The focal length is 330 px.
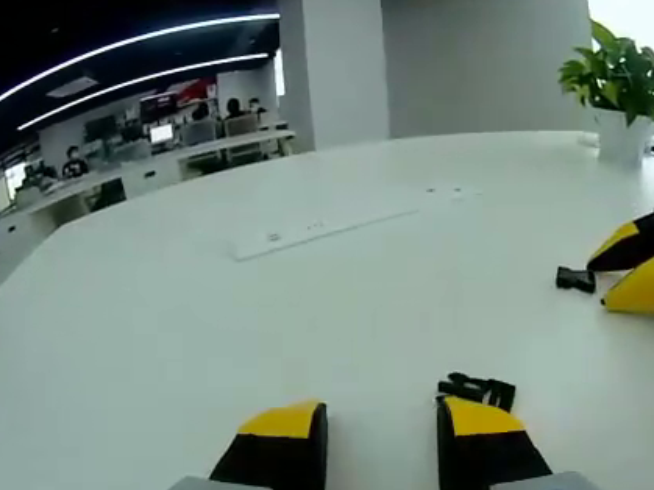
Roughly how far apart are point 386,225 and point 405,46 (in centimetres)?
363.7

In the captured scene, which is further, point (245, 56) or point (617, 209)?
point (245, 56)

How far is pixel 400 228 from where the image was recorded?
0.29 meters

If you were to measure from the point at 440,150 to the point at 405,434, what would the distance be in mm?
655

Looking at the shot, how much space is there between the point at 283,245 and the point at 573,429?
0.831 feet

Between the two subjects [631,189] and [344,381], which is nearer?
[344,381]

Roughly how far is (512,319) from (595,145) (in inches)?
36.87

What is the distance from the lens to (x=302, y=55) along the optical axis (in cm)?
236.8

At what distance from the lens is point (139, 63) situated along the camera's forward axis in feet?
13.31

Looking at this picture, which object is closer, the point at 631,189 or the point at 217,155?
the point at 631,189

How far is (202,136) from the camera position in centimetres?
274.0

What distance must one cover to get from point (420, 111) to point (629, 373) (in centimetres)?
354.9

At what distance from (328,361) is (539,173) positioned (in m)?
0.47

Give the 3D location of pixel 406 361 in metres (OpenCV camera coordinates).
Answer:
(0.036, 0.055, 0.144)

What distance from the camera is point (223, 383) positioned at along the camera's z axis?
0.480ft

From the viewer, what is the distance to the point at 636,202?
0.943 ft

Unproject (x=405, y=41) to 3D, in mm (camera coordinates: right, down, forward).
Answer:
(796, -2270, 3083)

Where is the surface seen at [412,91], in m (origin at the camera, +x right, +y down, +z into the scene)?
(0.896, -1.686, 3.234)

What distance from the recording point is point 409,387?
5.08 inches

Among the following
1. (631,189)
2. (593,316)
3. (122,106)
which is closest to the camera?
(593,316)

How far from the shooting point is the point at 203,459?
0.10 metres

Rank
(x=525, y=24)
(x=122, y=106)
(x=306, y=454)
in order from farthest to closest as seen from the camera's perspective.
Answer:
(x=122, y=106) → (x=525, y=24) → (x=306, y=454)

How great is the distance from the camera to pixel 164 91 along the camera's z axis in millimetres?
4489
